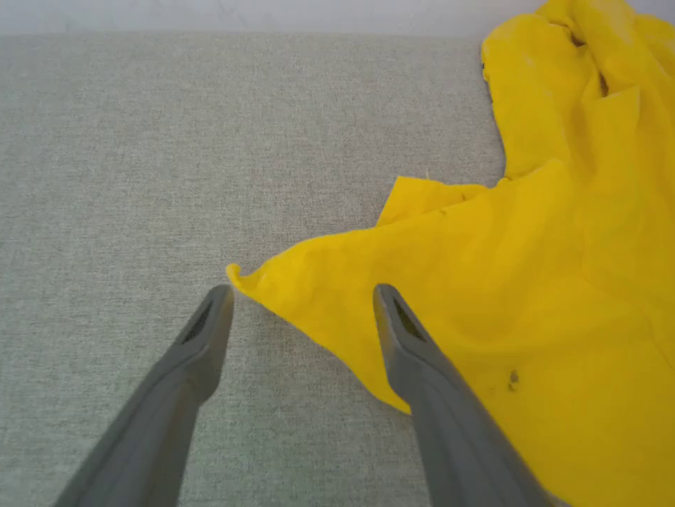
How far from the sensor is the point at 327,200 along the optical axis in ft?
0.559

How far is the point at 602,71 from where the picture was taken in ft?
0.780

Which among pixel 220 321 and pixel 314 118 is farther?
pixel 314 118

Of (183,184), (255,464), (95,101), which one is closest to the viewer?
(255,464)

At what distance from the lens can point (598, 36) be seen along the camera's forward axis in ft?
0.824

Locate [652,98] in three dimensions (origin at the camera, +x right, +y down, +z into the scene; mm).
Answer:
(190, -93, 207)

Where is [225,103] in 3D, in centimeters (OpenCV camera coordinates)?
(-6.7, -8.9, 19.9)

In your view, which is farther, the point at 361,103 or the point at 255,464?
the point at 361,103

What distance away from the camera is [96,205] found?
0.159 m

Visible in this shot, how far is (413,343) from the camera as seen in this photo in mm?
82

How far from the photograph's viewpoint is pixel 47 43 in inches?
8.83

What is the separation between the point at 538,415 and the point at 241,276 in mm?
126

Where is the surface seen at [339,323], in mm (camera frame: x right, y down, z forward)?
(1, 26, 131)

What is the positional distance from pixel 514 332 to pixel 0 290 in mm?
216

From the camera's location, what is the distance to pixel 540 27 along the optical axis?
0.900 ft

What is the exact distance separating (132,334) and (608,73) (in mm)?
320

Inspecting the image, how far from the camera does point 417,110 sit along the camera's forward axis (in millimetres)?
209

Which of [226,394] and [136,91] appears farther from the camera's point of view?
[136,91]

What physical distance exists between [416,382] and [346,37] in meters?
0.262

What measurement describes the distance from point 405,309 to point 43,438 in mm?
137

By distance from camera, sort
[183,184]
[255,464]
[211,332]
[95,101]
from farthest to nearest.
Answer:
1. [95,101]
2. [183,184]
3. [255,464]
4. [211,332]

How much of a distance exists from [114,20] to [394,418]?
460 millimetres

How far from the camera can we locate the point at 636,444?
0.130 m
